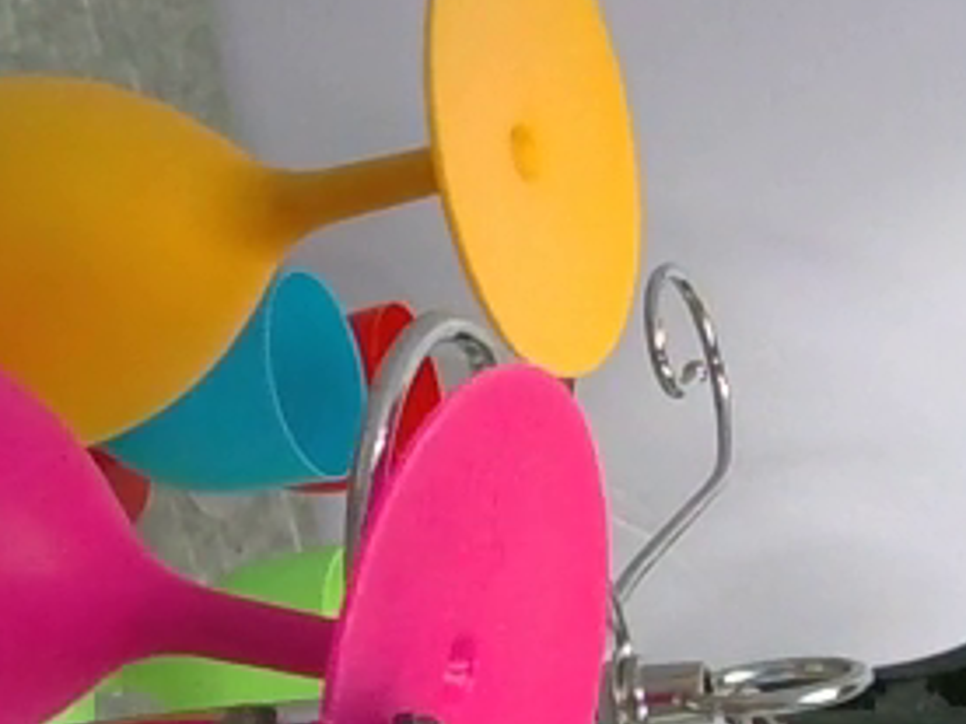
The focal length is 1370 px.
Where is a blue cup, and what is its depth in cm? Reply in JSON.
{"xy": [271, 421], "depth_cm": 50.6}
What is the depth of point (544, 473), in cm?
16.4
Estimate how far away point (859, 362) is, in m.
0.792
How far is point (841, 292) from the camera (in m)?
0.789
